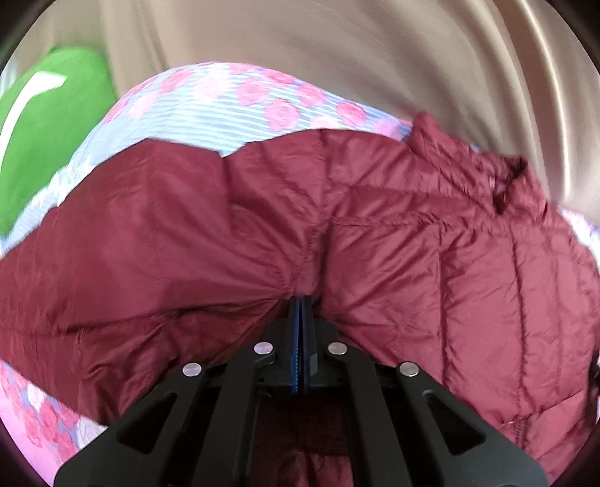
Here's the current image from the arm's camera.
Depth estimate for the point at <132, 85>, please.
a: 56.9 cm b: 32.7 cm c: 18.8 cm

c

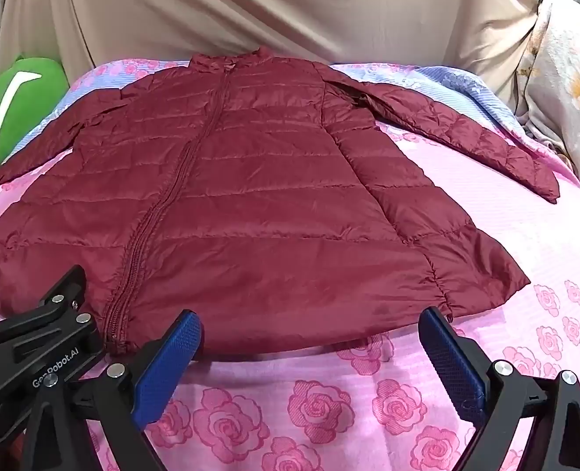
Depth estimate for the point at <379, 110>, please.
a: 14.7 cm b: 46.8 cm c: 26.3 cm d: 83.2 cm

b

